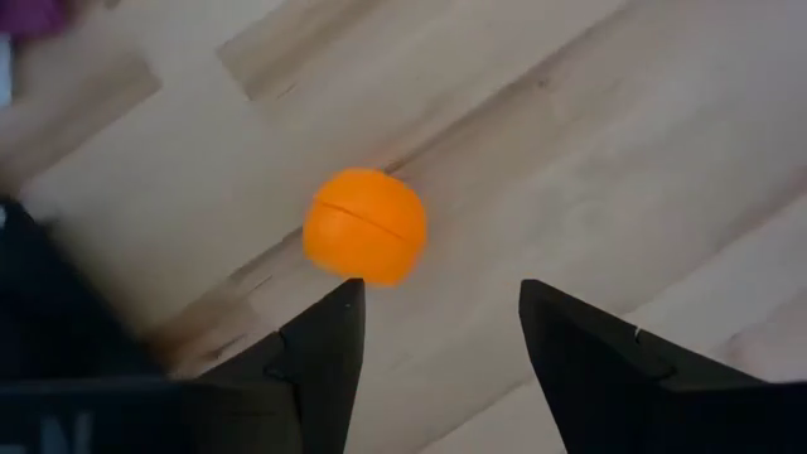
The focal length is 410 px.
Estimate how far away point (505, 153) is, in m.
0.212
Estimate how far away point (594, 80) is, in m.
0.210
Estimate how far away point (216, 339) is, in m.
0.216
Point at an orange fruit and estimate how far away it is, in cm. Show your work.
Location: (366, 221)
Edges: (314, 200), (419, 253)
Apparent size = √((419 - 314)² + (253 - 200)²) = 118 px
Physical size ≈ 5.0 cm
Depth = focal length × physical size / apparent size = 410 × 5.0 / 118 = 17.4 cm
